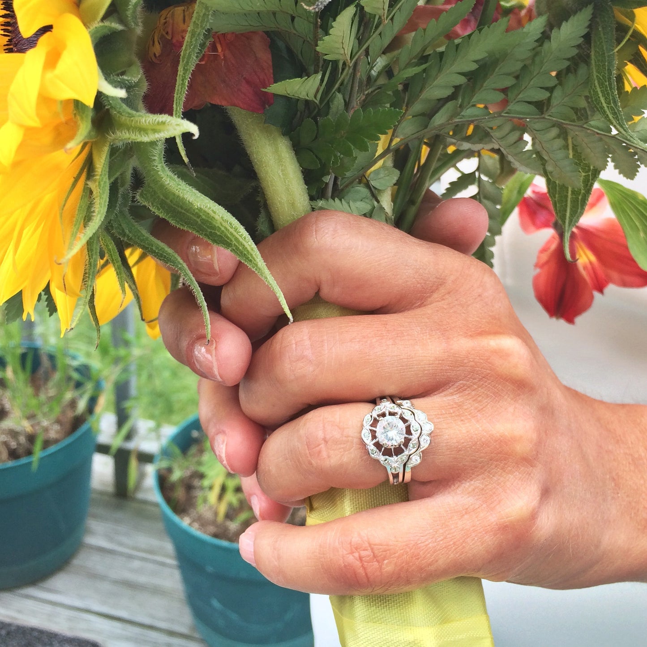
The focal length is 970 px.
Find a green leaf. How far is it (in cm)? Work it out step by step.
Position in the image: (197, 213)
Opposite edges: (133, 147), (290, 315)
Span in pixels = sqrt((290 - 133)^2 + (315 - 147)^2) = 230 px
True span: about 4.9 cm
Depth = focal length * true span / span in pixels = 970 * 4.9 / 230 = 20.7 cm
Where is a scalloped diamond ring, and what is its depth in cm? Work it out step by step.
Position in the image: (396, 436)
Opposite edges: (390, 396), (403, 482)
Span in pixels = sqrt((403 - 390)^2 + (482 - 396)^2) = 87 px
True span: about 2.2 cm
Depth = focal length * true span / span in pixels = 970 * 2.2 / 87 = 24.5 cm
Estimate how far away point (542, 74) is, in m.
0.235
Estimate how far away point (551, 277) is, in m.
0.351
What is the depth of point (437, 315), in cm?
25.3
